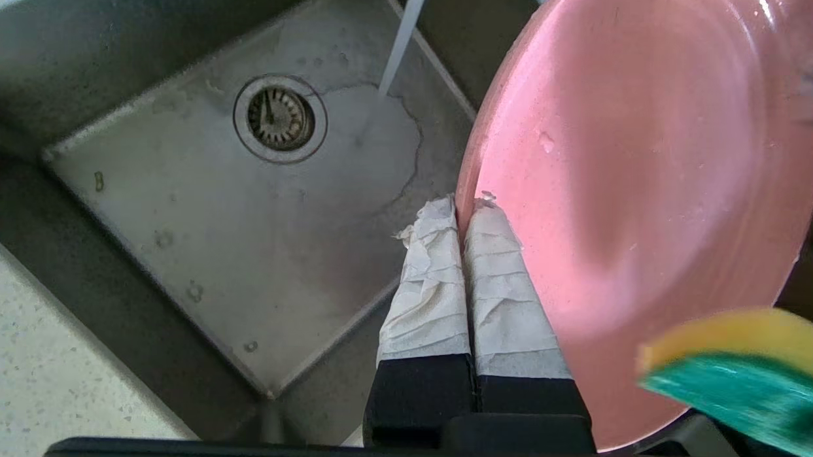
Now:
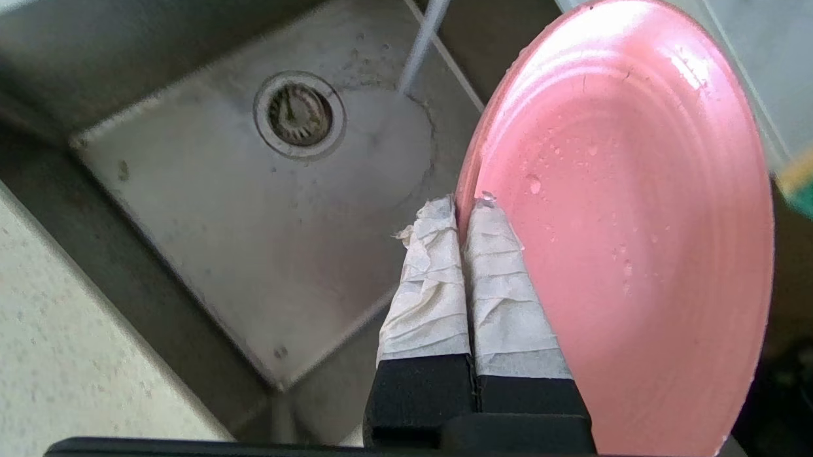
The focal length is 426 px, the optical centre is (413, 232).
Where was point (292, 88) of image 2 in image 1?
[271, 91]
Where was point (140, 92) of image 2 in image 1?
[113, 100]
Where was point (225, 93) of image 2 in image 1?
[203, 98]
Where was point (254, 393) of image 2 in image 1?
[241, 404]
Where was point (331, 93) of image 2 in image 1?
[312, 95]
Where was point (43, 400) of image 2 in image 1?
[17, 431]
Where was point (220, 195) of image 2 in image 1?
[202, 203]
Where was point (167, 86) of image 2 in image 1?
[141, 93]
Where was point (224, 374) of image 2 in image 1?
[209, 388]
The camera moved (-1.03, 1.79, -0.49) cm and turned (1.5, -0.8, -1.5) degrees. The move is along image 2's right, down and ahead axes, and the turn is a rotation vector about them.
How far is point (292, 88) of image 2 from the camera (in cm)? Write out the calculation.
Same point in image 1: (271, 91)
Lens distortion: small
Corrected for the turn = (271, 91) rotated by (-1.5, 0.8, 1.5) degrees = (282, 100)
Disparity in y = 100 - 88 = 12 px
Pixels from centre = 100 - 232 = -132 px
Depth = (focal length * move down - pixels from centre * move ahead) / disparity = (426 * 1.79 - (-132) * (-0.49)) / 12 = (762.54 - 64.68) / 12 = 697.86 / 12 = 58.2 cm
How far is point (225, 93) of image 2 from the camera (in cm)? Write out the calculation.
Same point in image 1: (203, 98)
Lens distortion: small
Corrected for the turn = (203, 98) rotated by (-1.5, 0.8, 1.5) degrees = (215, 106)
Disparity in y = 106 - 93 = 13 px
Pixels from centre = 106 - 232 = -126 px
Depth = (focal length * move down - pixels from centre * move ahead) / disparity = (426 * 1.79 - (-126) * (-0.49)) / 13 = (762.54 - 61.74) / 13 = 700.8 / 13 = 53.9 cm
